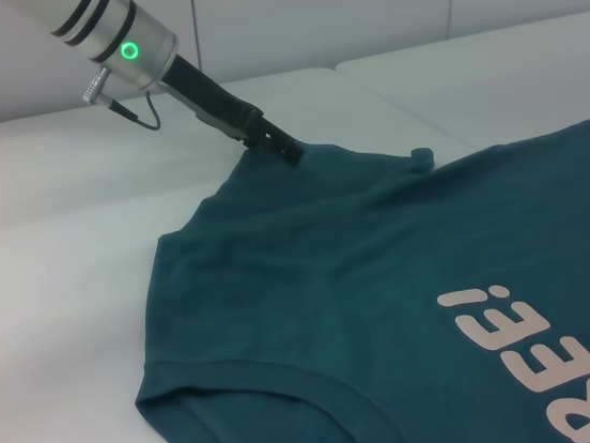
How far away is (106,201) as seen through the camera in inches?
23.18

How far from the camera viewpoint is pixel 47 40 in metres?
0.771

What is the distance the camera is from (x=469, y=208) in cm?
55.5

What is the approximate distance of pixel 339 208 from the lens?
1.828 ft

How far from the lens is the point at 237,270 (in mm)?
487

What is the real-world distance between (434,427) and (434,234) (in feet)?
0.650

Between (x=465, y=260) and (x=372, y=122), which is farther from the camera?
(x=372, y=122)

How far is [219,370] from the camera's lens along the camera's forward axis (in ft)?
1.295

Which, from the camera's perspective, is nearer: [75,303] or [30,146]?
[75,303]

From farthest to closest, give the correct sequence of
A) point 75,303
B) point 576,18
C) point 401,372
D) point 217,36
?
point 576,18 → point 217,36 → point 75,303 → point 401,372

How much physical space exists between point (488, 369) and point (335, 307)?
10.8 cm

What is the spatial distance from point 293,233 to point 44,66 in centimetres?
44.2

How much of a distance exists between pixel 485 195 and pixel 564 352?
0.198m

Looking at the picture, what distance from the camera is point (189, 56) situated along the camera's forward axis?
85.6 cm

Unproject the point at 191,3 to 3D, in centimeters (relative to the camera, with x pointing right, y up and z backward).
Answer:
(-13.1, 27.6, -82.7)

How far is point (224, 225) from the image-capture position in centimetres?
53.3

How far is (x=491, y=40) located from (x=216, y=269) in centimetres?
67.9

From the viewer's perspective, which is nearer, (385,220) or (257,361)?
(257,361)

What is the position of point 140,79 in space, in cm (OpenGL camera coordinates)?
(-12.7, 11.6, -53.4)

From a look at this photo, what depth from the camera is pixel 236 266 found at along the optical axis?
0.489 meters

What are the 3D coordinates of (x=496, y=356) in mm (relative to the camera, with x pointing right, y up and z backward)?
(124, -83, -401)

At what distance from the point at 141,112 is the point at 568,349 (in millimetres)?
550

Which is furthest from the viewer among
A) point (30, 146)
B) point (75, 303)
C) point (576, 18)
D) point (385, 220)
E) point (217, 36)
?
point (576, 18)
